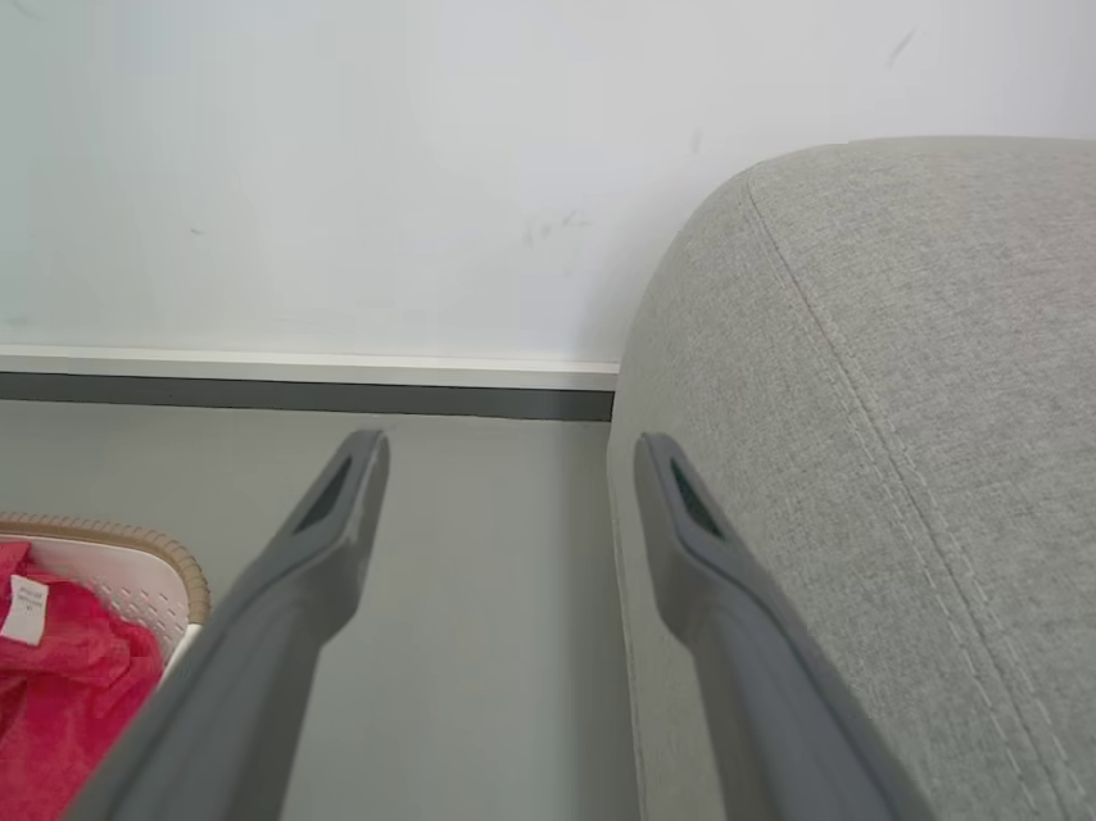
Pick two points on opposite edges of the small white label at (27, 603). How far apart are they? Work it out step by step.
Physical size ≈ 3.2 cm
Endpoints: (20, 642), (32, 580)
Size in the image = √((32 − 20)² + (642 − 580)²) = 63 px
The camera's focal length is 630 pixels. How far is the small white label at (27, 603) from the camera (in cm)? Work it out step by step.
Distance from the camera = focal length × physical size ÷ size in the image = 630 × 3.2 ÷ 63 = 32.0 cm
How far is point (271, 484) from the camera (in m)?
0.560
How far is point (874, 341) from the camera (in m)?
0.200
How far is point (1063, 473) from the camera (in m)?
0.149
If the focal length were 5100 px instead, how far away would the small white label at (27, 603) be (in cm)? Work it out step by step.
Distance from the camera = focal length × physical size ÷ size in the image = 5100 × 3.2 ÷ 63 = 259.0 cm
